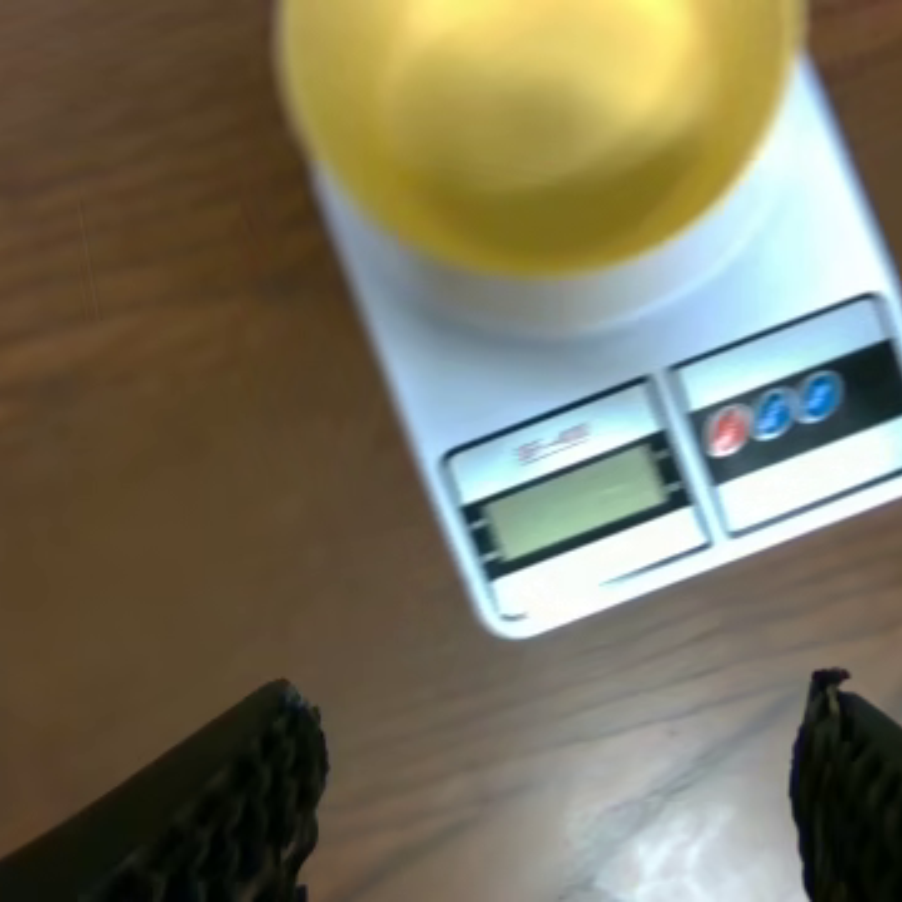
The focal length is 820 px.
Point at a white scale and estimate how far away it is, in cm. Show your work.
Pixel: (645, 442)
Edges: (402, 415), (881, 239)
Size in the image = √((881 − 402)² + (415 − 239)²) = 510 px
True size ≈ 15.3 cm
Depth = focal length × true size ÷ size in the image = 820 × 15.3 ÷ 510 = 24.6 cm
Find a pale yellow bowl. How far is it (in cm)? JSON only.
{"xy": [534, 129], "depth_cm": 22.7}
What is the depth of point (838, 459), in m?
0.245
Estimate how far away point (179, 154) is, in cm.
27.2
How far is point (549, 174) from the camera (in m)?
0.227
